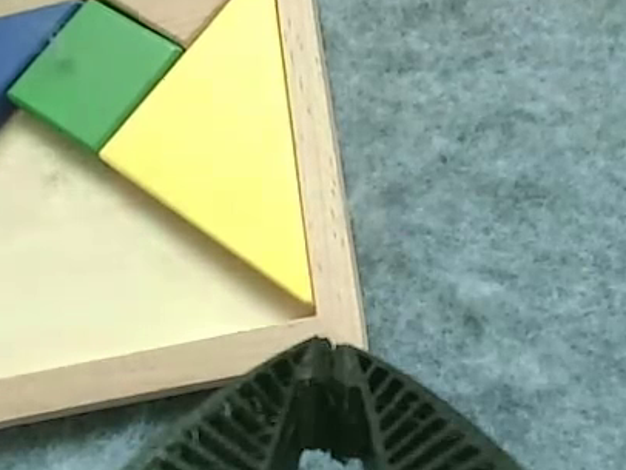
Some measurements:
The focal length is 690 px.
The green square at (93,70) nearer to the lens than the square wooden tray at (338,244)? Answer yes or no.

no

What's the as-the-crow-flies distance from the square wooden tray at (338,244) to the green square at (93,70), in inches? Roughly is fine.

It comes to 3 in.

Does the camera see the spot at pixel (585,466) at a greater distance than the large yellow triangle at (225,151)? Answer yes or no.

no

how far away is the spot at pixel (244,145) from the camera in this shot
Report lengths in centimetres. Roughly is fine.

17 cm or so.

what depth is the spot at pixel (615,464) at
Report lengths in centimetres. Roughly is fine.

Looks like 14 cm.

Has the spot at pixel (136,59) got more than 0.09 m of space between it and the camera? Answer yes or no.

yes

